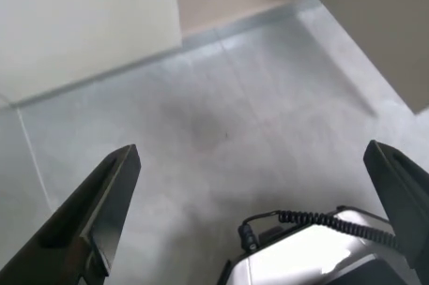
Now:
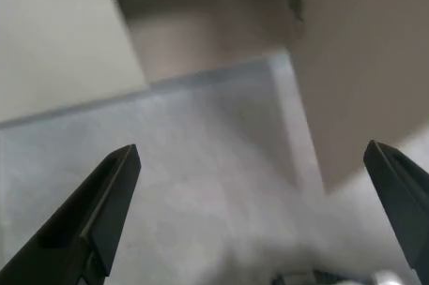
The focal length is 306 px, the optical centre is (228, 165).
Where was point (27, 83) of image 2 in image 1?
[67, 48]
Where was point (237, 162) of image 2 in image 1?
[275, 115]
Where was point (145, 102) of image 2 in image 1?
[170, 62]
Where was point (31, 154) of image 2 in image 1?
[61, 130]
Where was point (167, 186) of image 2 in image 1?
[211, 146]
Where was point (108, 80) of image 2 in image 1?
[147, 38]
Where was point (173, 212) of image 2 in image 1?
[221, 171]
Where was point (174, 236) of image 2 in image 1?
[227, 195]
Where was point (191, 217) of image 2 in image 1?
[240, 173]
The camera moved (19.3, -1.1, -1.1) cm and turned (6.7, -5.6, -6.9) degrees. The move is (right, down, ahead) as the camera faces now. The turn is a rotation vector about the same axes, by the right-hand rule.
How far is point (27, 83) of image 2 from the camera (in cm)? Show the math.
Same point in image 1: (67, 48)
Lens distortion: small
With the camera's turn undone = (67, 48) rotated by (-6.7, 5.6, 6.9) degrees = (120, 76)
Disparity in x = 120 - 27 = 93 px
Pixels from centre = 120 - 228 = -108 px
Depth = (focal length * move right - pixels from centre * move ahead) / disparity = (306 * 19.3 - (-108) * (-1.1)) / 93 = (5905.8 - 118.8) / 93 = 5787 / 93 = 62.2 cm
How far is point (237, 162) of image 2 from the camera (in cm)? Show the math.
Same point in image 1: (275, 115)
Lens distortion: small
With the camera's turn undone = (275, 115) rotated by (-6.7, 5.6, 6.9) degrees = (309, 158)
Disparity in x = 309 - 237 = 72 px
Pixels from centre = 309 - 228 = 81 px
Depth = (focal length * move right - pixels from centre * move ahead) / disparity = (306 * 19.3 - 81 * (-1.1)) / 72 = (5905.8 - (-89.1)) / 72 = 5994.9 / 72 = 83.3 cm
